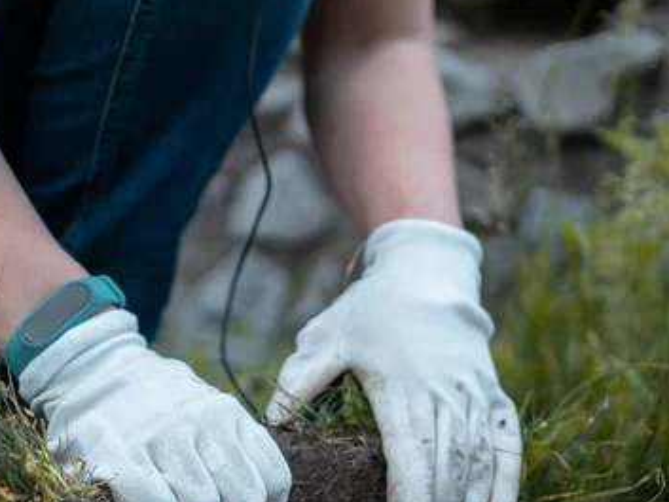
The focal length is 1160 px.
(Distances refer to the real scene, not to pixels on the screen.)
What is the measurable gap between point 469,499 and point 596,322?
79 cm

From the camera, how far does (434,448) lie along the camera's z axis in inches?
48.2

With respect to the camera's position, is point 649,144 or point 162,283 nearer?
point 162,283

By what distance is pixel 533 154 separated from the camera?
2653 mm

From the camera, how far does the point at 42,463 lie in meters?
0.97

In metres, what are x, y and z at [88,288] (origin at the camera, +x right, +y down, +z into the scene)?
(-0.25, 0.04, 1.14)

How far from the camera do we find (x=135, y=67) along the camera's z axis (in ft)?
4.68

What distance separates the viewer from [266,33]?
5.03ft

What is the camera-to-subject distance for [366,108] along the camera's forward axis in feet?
5.32

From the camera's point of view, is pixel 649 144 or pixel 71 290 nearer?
pixel 71 290

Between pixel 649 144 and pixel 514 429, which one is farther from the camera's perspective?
pixel 649 144

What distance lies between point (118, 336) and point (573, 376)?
839 millimetres

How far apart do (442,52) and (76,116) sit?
4.95 ft

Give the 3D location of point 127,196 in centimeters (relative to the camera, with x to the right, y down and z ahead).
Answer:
(-27, -7, 152)

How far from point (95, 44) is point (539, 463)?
73 cm

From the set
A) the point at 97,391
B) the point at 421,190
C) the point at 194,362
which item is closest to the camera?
the point at 97,391

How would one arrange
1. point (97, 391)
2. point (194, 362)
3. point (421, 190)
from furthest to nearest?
1. point (194, 362)
2. point (421, 190)
3. point (97, 391)

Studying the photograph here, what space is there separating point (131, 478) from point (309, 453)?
0.77ft

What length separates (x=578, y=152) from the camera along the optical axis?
106 inches

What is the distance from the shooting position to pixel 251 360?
2.57 m

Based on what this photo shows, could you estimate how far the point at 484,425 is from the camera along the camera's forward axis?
1264mm

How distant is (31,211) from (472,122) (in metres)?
1.72

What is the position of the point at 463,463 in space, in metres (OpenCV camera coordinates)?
(0.14, 0.22, 1.22)
